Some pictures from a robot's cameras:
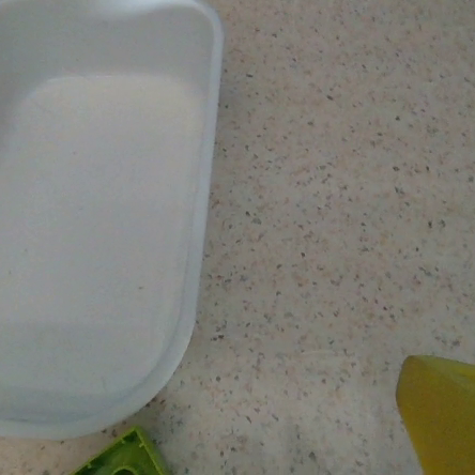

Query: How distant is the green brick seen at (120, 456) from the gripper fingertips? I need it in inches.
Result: ~4.4 inches
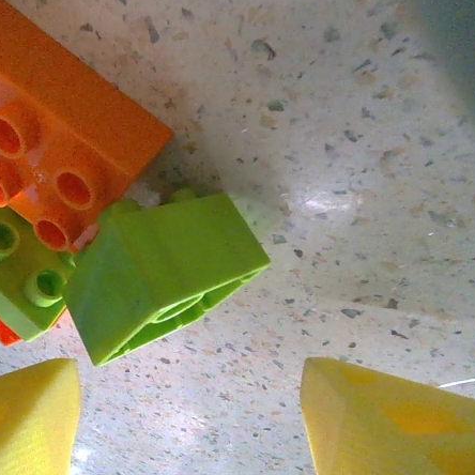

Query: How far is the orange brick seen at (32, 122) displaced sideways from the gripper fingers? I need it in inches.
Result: left: 1.2 inches
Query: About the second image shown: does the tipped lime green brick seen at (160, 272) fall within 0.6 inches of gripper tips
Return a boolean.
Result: false
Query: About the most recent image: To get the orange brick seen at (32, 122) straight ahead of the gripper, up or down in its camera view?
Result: up
